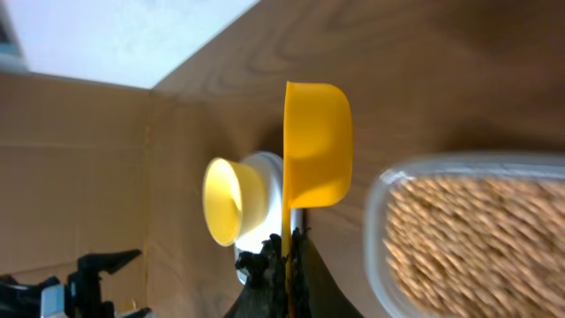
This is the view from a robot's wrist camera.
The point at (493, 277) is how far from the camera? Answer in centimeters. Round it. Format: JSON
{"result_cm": 18}
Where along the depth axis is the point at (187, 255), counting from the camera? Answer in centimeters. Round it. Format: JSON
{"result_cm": 73}
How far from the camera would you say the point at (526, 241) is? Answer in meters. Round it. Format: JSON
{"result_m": 0.17}
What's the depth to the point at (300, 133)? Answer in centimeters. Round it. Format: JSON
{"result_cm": 10}
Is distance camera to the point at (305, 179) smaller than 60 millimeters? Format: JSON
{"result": false}
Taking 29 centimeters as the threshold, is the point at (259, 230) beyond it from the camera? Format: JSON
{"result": true}
